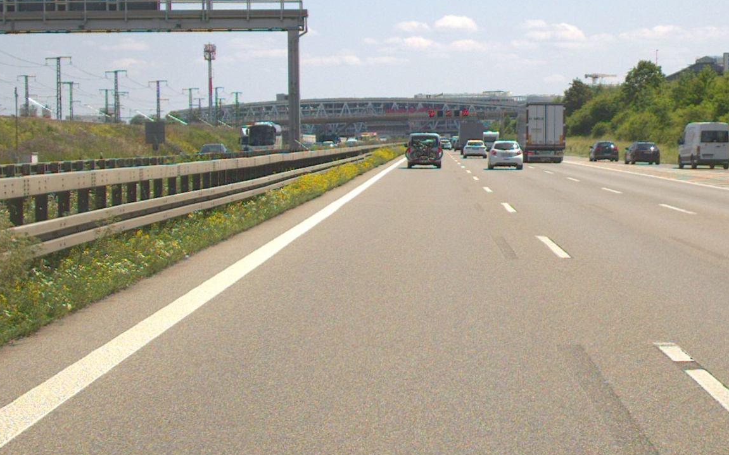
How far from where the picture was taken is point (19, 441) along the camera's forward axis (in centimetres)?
1086

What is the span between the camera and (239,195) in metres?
35.7

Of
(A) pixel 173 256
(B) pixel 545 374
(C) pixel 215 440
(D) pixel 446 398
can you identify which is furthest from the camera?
(A) pixel 173 256

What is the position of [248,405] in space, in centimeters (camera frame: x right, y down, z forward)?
(-65, 100, 1230)

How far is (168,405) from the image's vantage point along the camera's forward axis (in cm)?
1227

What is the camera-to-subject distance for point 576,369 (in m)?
14.3

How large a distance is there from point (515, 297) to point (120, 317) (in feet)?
13.2

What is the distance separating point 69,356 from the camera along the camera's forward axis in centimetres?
1508

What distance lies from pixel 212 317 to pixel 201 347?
8.78 ft

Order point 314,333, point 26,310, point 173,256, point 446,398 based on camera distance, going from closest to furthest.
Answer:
1. point 446,398
2. point 26,310
3. point 314,333
4. point 173,256

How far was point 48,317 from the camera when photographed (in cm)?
1665

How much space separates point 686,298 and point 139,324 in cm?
569

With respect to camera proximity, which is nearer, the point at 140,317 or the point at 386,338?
the point at 386,338

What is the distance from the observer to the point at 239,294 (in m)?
20.9

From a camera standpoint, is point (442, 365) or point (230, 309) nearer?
point (442, 365)

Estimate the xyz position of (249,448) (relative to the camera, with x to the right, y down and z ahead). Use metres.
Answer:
(-0.56, 1.07, 10.60)

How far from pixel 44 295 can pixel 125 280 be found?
147 inches

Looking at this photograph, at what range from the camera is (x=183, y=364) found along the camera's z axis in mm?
14553

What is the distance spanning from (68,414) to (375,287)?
10031mm

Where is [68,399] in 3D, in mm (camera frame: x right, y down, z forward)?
(-1699, 980, 12579)

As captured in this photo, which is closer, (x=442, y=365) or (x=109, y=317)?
(x=442, y=365)

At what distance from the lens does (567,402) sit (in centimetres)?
1252

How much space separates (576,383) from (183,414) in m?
2.76
